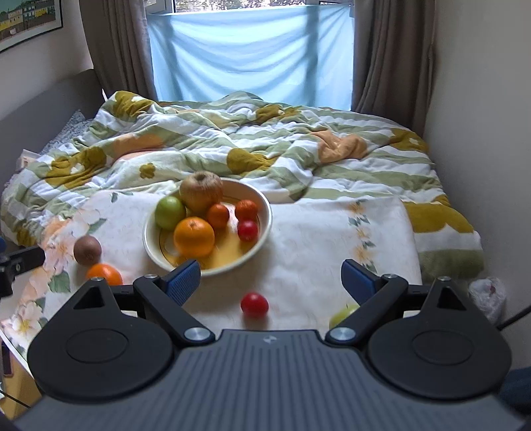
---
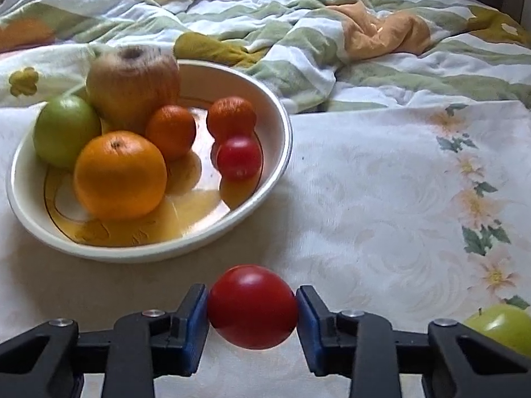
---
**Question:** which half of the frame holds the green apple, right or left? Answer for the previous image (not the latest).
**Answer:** Left.

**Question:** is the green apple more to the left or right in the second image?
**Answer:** Right.

